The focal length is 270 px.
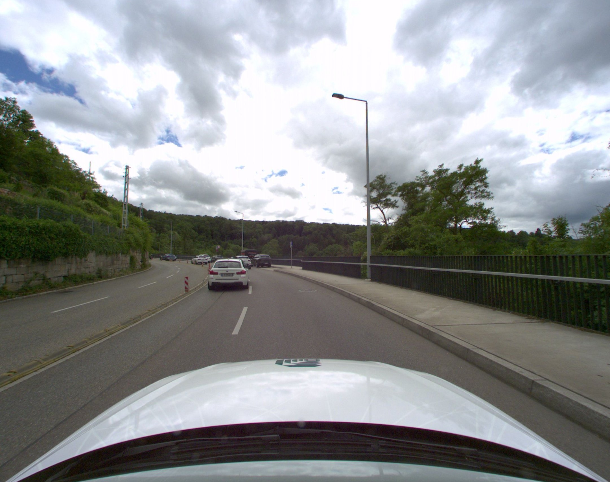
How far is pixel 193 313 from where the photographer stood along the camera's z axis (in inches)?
293

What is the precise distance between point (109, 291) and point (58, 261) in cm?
320

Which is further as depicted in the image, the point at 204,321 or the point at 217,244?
the point at 217,244

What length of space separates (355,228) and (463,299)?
1703 cm

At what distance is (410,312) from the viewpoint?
6.42m

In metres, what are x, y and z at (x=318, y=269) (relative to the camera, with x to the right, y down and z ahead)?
(1.11, 2.51, 23.82)

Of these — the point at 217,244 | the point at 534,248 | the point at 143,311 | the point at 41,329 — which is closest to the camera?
the point at 41,329

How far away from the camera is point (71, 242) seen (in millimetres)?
13165

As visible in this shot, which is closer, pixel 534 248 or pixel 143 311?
pixel 143 311

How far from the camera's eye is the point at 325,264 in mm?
22327

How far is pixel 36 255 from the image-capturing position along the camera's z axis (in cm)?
1128

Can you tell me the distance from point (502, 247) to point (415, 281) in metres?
8.62

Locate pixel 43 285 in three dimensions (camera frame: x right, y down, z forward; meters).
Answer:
(-11.74, 1.99, 11.71)

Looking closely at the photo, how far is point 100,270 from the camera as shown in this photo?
16613 millimetres

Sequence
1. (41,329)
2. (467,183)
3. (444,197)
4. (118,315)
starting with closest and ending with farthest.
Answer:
1. (41,329)
2. (118,315)
3. (467,183)
4. (444,197)

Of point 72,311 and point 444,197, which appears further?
point 444,197

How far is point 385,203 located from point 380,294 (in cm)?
1743

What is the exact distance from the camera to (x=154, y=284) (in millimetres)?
15420

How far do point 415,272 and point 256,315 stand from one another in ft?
21.4

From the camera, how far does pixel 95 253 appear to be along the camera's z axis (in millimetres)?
16442

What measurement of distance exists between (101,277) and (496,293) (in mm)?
20275

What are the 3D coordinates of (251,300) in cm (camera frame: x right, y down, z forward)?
(-191, 210, 952)

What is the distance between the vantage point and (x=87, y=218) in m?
16.3
